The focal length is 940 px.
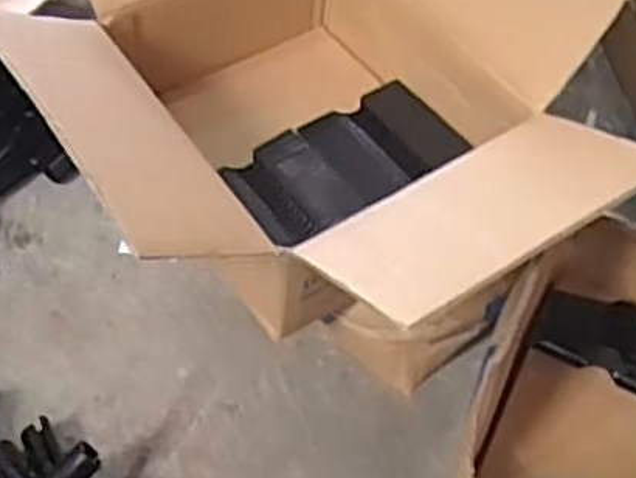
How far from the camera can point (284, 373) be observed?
927 mm

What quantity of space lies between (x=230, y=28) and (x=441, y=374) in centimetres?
40.7

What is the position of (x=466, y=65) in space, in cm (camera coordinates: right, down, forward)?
(13.5, -15.9, 86.6)

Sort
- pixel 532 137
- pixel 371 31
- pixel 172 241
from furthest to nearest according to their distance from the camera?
pixel 371 31
pixel 532 137
pixel 172 241

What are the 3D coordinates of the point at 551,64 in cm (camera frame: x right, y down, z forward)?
(19.6, -14.7, 80.0)

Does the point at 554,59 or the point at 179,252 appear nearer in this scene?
the point at 179,252

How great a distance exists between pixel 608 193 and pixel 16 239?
63.6 centimetres

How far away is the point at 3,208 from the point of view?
1.053m

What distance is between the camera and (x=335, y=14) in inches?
39.21

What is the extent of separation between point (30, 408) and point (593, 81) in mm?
794

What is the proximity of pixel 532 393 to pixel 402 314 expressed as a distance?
12.45 inches

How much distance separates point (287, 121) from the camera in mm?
921

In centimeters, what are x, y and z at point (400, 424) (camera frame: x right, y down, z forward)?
(7.8, 17.6, 91.1)

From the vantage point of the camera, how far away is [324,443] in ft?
2.904

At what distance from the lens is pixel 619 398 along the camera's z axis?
2.894 ft

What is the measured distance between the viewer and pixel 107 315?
0.958 m

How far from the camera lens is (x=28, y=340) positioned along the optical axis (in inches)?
36.67

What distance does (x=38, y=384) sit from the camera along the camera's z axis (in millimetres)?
901

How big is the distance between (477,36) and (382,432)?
1.234 ft

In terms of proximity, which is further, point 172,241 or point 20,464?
point 20,464

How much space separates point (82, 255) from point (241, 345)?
0.210 m

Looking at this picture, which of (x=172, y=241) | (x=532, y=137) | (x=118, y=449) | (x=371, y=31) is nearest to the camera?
(x=172, y=241)

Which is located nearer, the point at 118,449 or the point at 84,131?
the point at 84,131
